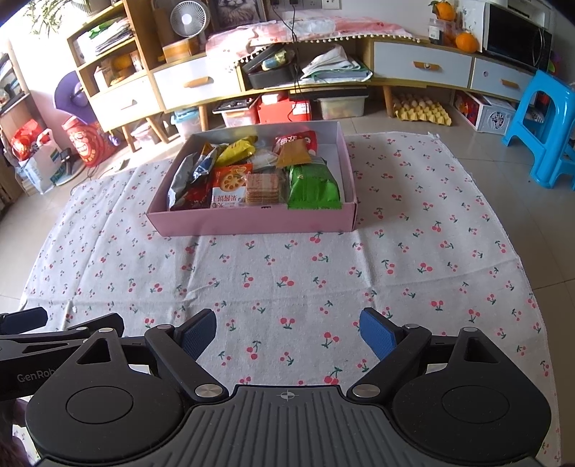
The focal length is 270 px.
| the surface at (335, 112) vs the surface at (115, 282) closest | The surface at (115, 282). |
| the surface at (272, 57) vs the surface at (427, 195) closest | The surface at (427, 195). |
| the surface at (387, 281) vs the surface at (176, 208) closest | The surface at (387, 281). |
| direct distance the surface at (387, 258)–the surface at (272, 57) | 93.4 centimetres. |
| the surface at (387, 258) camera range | 27.4 centimetres. |
